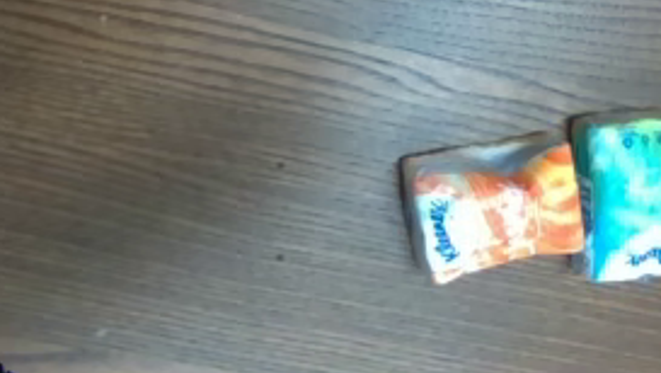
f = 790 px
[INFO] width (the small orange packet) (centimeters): 7
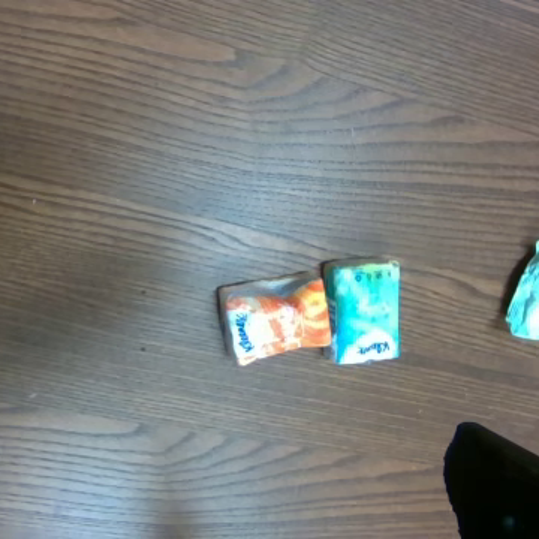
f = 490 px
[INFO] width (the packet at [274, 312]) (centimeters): 7
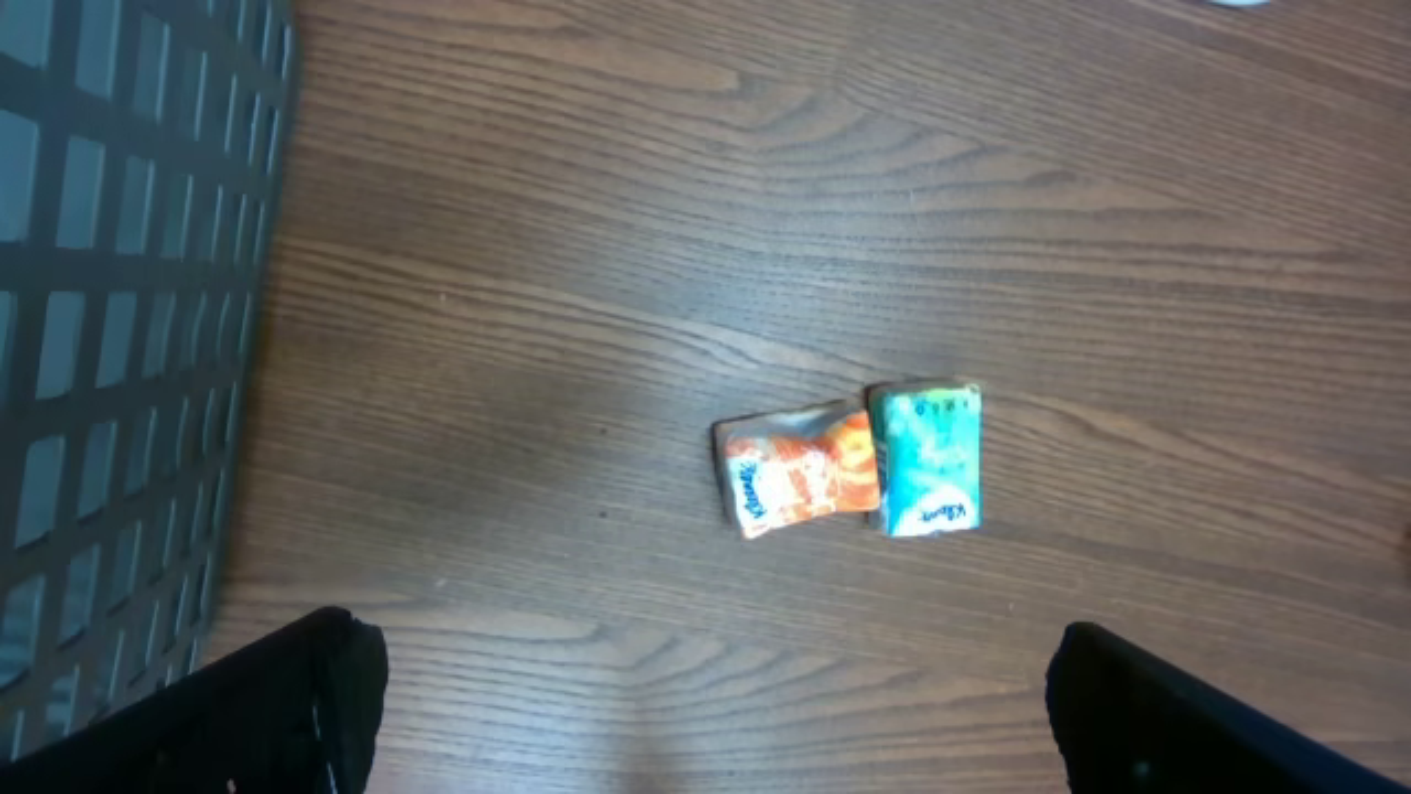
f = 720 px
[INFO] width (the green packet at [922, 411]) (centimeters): 5
